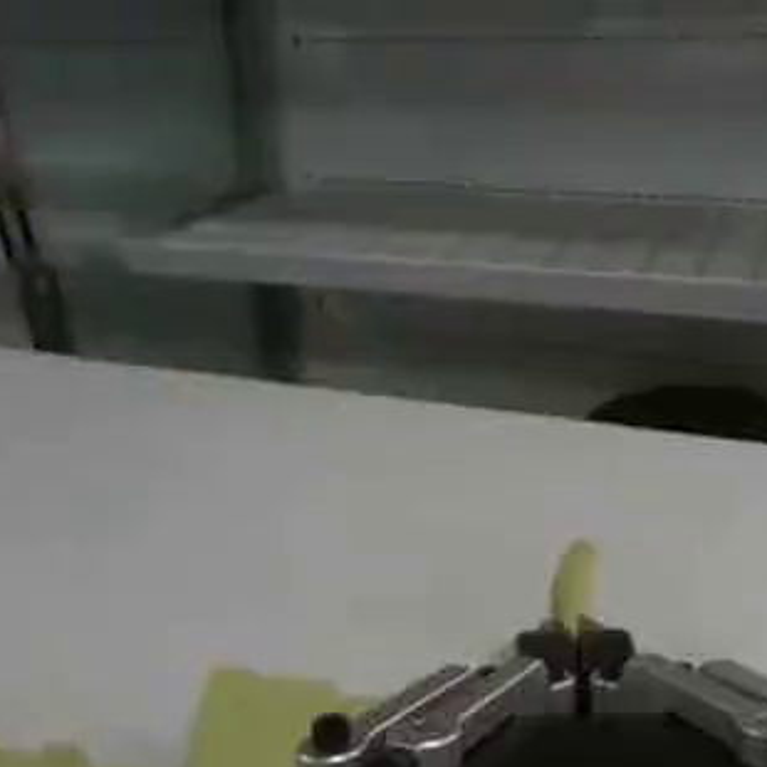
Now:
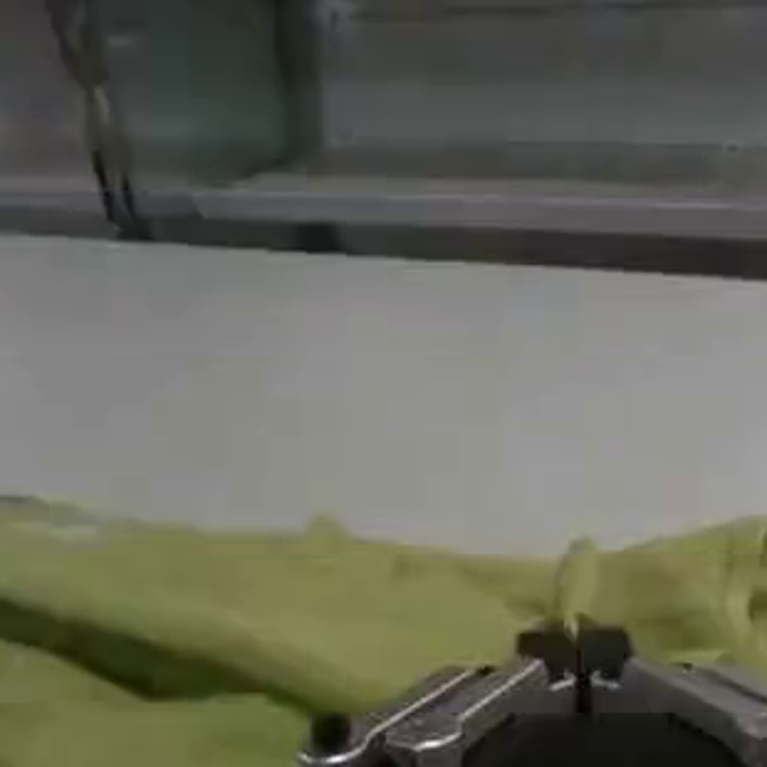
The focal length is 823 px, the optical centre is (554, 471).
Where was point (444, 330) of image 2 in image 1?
[356, 554]
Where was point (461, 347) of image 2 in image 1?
[377, 602]
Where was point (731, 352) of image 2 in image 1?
out of view
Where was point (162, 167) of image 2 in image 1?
[83, 208]
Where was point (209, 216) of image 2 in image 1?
[137, 267]
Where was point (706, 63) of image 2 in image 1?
[722, 103]
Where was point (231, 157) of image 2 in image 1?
[169, 197]
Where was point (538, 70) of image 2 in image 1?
[528, 105]
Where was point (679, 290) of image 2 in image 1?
[724, 470]
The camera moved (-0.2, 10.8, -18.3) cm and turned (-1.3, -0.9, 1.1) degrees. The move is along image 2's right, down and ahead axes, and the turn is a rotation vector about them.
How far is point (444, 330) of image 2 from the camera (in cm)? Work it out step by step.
In image 1: (356, 554)
Lens distortion: small
With the camera's turn undone = (356, 554) rotated by (1.3, 0.9, -1.1) degrees = (371, 539)
Shift in y = 539 - 330 = 209 px
Pixels from centre = 539 - 471 = 68 px
Depth = (focal length × move down - pixels from centre × move ahead) / shift = (823 × 10.8 - 68 × (-18.3)) / 209 = (8888.4 - (-1244.4)) / 209 = 10132.8 / 209 = 48.5 cm
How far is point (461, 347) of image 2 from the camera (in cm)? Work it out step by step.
In image 1: (377, 602)
Lens distortion: small
With the camera's turn undone = (377, 602) rotated by (1.3, 0.9, -1.1) degrees = (393, 586)
Shift in y = 586 - 347 = 239 px
Pixels from centre = 586 - 471 = 115 px
Depth = (focal length × move down - pixels from centre × move ahead) / shift = (823 × 10.8 - 115 × (-18.3)) / 239 = (8888.4 - (-2104.5)) / 239 = 10992.9 / 239 = 46.0 cm
